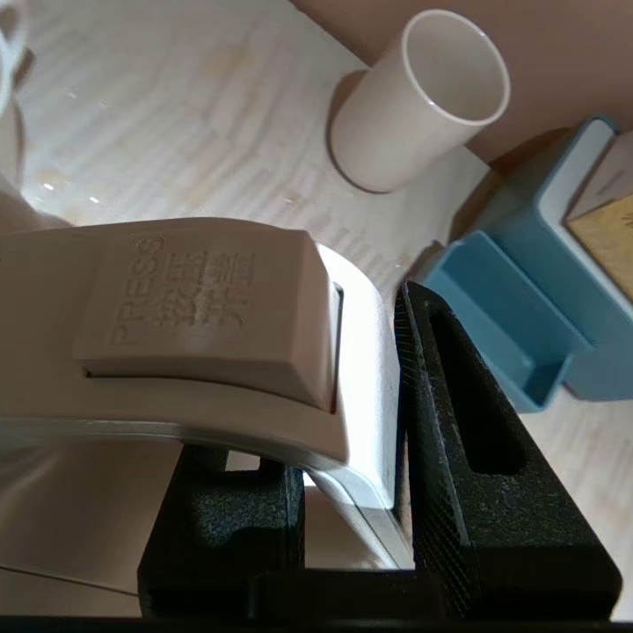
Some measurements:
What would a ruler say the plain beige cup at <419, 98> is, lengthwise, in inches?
Roughly 4.6in.
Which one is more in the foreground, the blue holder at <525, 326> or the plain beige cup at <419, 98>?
The plain beige cup.
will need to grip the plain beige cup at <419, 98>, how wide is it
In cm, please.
Roughly 6.5cm.
